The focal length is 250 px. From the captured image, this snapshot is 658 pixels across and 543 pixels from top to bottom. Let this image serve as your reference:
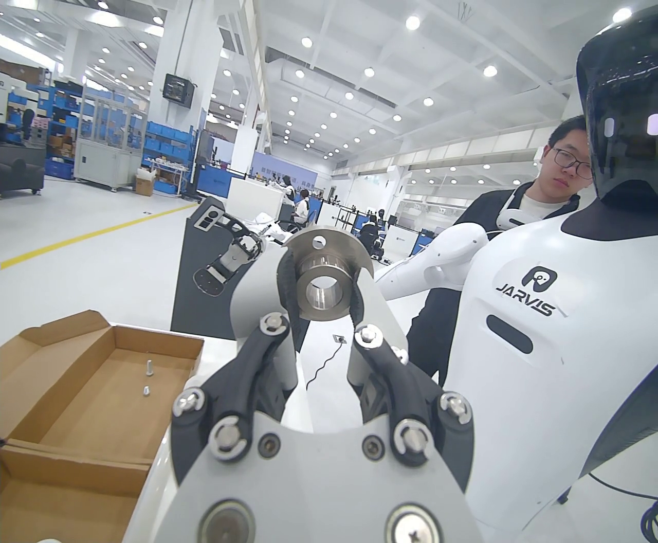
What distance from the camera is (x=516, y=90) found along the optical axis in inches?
198.71

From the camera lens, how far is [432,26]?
4.289m

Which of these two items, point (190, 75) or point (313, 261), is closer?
point (313, 261)

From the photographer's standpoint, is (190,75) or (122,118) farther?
(190,75)

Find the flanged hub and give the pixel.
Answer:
(325,289)

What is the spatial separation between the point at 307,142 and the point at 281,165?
4.360ft

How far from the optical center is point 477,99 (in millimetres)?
5837

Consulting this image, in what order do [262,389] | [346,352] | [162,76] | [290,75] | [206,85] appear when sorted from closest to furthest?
[262,389] → [346,352] → [162,76] → [206,85] → [290,75]

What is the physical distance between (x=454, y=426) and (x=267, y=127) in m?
8.745

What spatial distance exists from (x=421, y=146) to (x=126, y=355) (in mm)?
9411

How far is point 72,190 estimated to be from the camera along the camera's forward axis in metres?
3.805

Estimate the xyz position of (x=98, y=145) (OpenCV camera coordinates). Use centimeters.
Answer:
(-399.4, -232.9, 412.5)

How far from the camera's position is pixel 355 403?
165.4 cm

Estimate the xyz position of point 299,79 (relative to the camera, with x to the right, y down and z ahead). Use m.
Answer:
(-0.644, -5.731, 7.004)

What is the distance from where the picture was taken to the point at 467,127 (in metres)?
6.732

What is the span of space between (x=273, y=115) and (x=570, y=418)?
8957 mm

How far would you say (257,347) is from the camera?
0.279 feet

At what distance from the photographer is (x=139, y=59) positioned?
5272mm
